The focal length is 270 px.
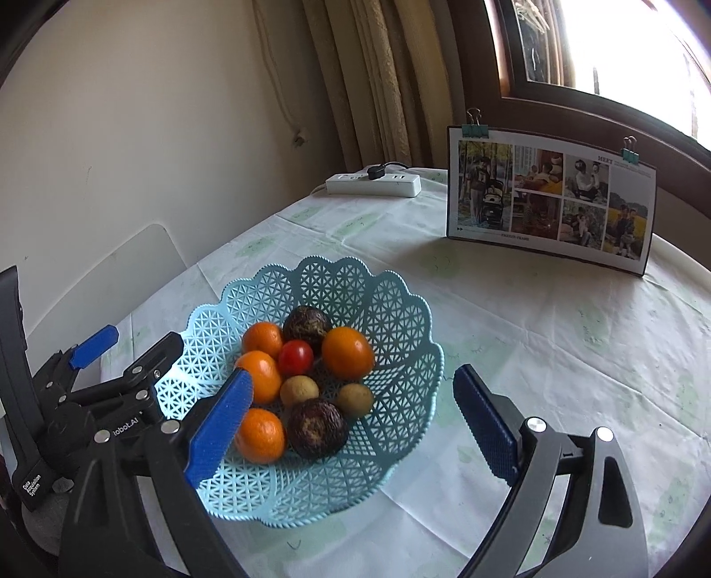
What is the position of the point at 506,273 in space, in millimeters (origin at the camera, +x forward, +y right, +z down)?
(264, 167, -22)

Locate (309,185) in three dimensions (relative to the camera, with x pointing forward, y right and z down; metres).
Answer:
(0.832, -0.142, -0.352)

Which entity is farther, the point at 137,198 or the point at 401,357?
the point at 137,198

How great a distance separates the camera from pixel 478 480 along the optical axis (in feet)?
0.425

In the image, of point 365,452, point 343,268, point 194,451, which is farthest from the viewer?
point 343,268

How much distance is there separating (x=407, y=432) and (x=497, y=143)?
12.27 inches

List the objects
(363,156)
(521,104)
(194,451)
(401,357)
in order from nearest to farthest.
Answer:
1. (194,451)
2. (401,357)
3. (521,104)
4. (363,156)

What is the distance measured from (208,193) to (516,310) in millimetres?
747

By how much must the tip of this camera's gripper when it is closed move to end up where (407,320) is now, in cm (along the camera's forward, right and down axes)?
(6.3, 3.8, -1.7)

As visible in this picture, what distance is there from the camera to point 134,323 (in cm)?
33.5

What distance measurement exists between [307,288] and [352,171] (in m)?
0.699

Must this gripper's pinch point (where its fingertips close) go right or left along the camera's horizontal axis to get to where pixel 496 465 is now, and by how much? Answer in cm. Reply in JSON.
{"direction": "right", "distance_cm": 4.5}

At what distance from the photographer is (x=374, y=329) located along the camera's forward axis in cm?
21.9

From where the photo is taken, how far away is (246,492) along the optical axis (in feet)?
0.413

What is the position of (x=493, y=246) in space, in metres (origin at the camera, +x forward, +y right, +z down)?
(0.303, 0.174, -0.058)

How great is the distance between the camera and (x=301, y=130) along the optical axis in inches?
28.72

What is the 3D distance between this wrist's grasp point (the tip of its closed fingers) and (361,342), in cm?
6.4

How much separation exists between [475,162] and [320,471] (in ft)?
1.127

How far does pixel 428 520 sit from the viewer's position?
0.387ft

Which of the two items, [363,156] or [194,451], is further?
[363,156]

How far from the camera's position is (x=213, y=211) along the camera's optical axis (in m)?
0.669

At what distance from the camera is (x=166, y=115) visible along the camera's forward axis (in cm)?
46.1

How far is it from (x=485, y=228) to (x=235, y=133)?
0.684 metres

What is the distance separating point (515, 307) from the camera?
22.8 cm

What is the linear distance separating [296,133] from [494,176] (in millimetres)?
670

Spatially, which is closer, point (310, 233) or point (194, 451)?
point (194, 451)

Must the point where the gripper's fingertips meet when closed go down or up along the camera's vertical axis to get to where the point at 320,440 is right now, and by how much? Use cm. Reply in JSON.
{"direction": "down", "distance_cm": 5.6}
